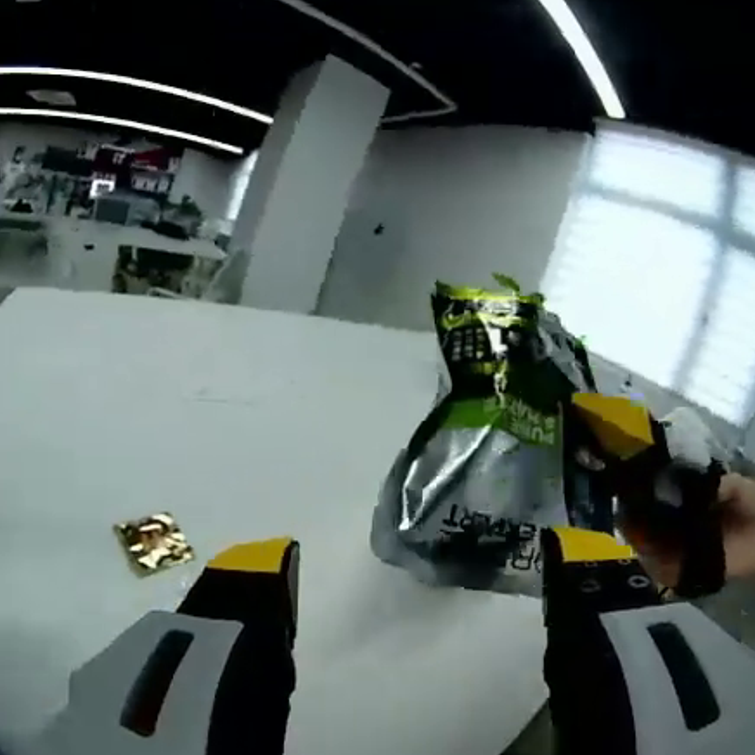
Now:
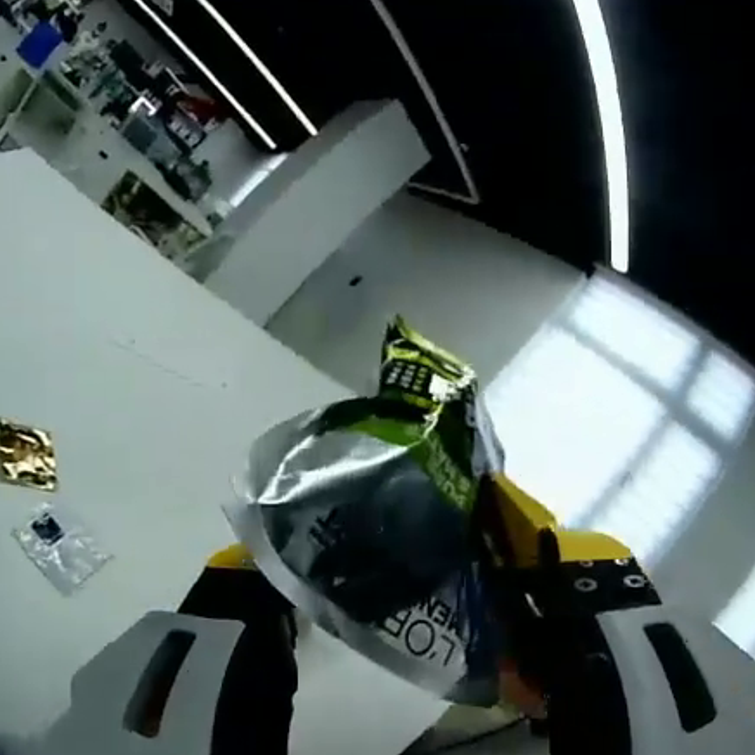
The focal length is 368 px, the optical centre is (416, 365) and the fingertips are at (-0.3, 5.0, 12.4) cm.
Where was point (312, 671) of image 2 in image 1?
[454, 624]
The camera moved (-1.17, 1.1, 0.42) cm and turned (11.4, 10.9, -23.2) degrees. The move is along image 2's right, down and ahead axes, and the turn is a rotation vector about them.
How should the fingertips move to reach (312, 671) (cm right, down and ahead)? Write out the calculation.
Same point in image 1: (454, 624)
Lens distortion: too large to triangulate
Depth by eye ≈ 23.6 cm
Right of the camera ≈ -9.4 cm
Down from the camera ≈ 27.7 cm
From the fingertips = (right, down, depth) - fingertips = (-9.4, 27.7, 23.6) - (-0.3, 5.0, 12.4) = (-9.1, 22.7, 11.2) cm
Would closing now pinch that exact spot? no
